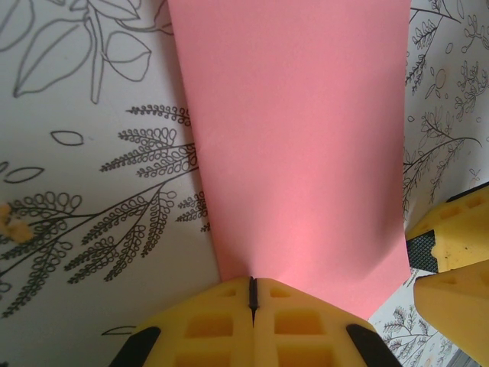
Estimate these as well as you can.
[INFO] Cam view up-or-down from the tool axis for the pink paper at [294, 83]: up
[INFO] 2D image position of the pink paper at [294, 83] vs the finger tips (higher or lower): higher
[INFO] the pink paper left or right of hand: right
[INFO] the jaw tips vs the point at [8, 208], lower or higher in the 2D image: lower
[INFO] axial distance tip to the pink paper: 2 cm
